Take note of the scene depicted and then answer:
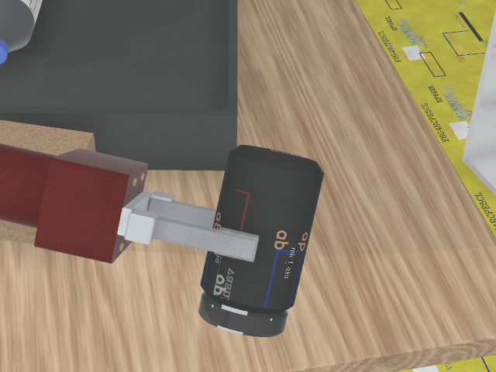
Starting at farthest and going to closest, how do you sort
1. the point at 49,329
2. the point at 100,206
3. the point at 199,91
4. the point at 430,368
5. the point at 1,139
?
the point at 430,368
the point at 199,91
the point at 1,139
the point at 49,329
the point at 100,206

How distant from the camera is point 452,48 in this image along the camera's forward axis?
2596 millimetres

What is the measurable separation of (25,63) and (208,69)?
22.4cm

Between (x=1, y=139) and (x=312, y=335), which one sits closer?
(x=312, y=335)

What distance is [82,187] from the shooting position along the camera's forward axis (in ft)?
1.825

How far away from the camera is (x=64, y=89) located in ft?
3.625

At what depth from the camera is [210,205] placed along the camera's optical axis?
962 millimetres

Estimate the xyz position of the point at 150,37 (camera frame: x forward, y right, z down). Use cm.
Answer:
(119.4, -12.5, -19.1)

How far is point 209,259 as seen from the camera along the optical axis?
0.589m

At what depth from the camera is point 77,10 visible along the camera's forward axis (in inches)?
48.83

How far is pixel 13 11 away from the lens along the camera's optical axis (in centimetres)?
111.9

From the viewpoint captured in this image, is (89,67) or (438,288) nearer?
(438,288)

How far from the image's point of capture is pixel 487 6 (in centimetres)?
277.2

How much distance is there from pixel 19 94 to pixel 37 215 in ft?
1.795

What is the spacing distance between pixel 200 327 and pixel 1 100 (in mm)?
415

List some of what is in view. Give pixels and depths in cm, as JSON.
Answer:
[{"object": "jar", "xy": [282, 228], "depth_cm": 57.0}]

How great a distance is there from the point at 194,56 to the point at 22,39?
0.689 feet

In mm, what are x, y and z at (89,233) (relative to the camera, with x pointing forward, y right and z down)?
(559, -95, 29)
